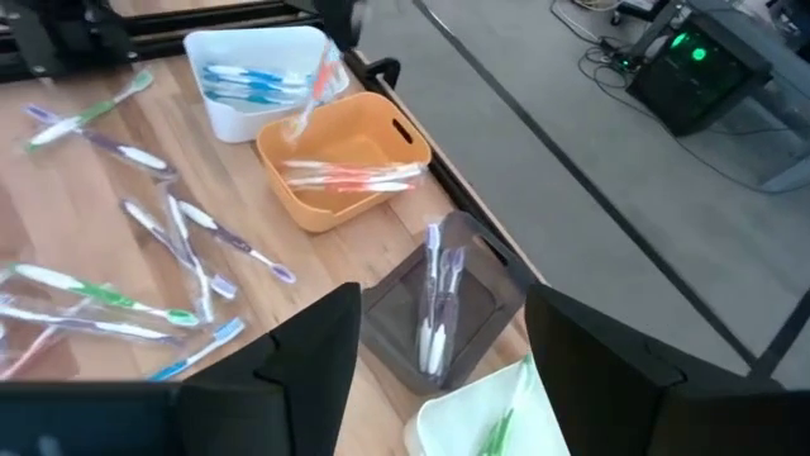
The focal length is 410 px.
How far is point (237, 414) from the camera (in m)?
0.046
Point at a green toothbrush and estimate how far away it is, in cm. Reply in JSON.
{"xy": [66, 126], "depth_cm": 51.0}
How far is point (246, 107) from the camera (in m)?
0.572
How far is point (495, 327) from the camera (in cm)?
51.8
